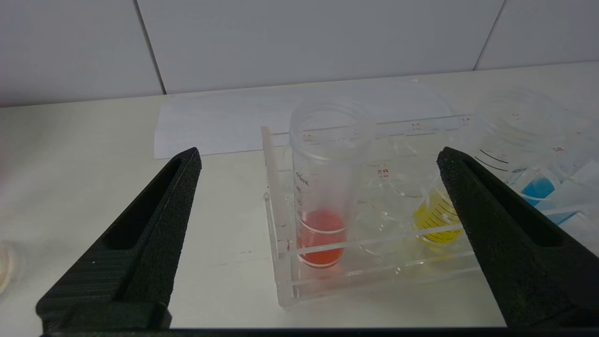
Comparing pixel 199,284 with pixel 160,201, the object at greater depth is pixel 199,284.
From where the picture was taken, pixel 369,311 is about 185 mm away.
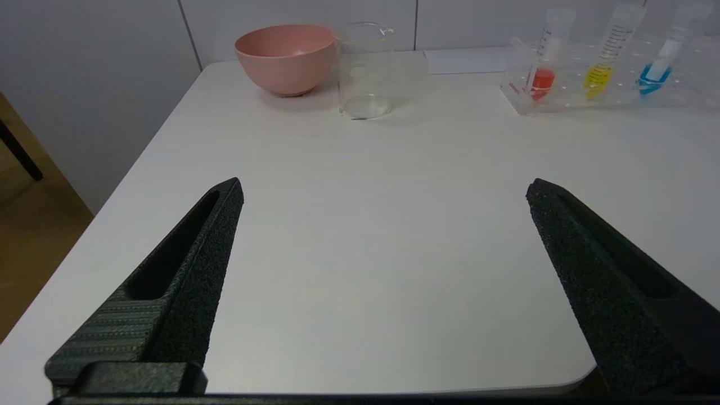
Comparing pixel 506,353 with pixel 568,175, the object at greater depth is pixel 568,175.
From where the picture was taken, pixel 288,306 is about 288 mm away.
